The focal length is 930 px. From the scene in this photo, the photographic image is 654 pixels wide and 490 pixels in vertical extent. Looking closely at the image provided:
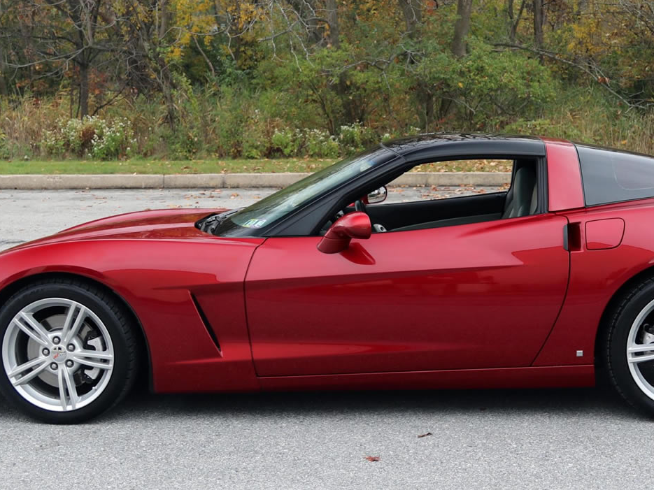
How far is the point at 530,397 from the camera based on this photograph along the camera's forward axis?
4.59 m

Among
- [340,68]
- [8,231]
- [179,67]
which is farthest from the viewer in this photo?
[179,67]

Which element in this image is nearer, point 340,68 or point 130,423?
point 130,423

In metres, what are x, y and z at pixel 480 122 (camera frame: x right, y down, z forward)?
(3.17, -2.53, 19.08)

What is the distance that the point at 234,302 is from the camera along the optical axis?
4.13 m

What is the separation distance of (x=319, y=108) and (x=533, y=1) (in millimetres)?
13593

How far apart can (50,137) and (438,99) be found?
306 inches

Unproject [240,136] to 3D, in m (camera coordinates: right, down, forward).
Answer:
(-1.64, -2.06, 17.81)

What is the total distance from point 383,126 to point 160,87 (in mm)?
4924

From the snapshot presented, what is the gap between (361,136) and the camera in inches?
723

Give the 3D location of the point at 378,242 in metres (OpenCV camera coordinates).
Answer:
(0.23, -0.01, 4.14)

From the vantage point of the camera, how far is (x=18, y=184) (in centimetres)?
1493

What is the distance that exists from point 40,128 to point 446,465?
53.5 feet

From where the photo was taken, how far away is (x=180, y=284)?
4.16 meters

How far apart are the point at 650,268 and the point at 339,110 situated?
51.7 feet

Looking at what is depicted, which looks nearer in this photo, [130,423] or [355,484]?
[355,484]

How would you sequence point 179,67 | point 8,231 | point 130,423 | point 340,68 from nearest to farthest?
point 130,423 → point 8,231 → point 340,68 → point 179,67

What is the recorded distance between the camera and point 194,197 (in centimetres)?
1333

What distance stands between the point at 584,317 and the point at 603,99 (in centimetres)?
1785

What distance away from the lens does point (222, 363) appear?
4.18 meters

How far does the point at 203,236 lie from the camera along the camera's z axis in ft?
14.5

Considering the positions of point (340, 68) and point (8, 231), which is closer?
point (8, 231)

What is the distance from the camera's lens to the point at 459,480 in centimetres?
359
